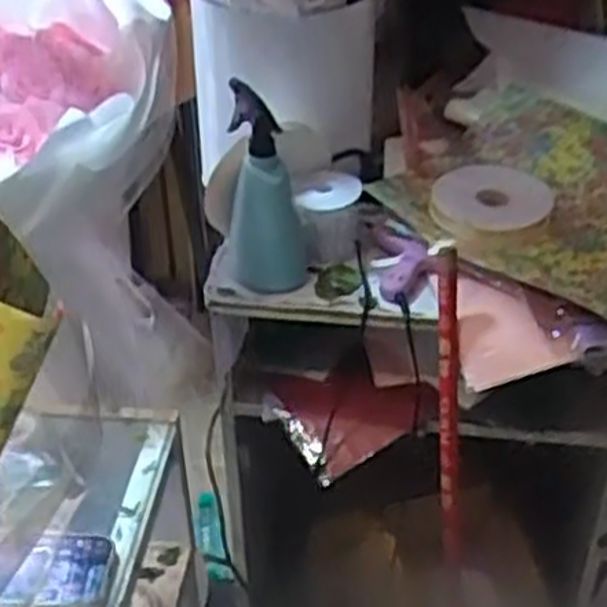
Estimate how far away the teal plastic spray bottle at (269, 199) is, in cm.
112.5
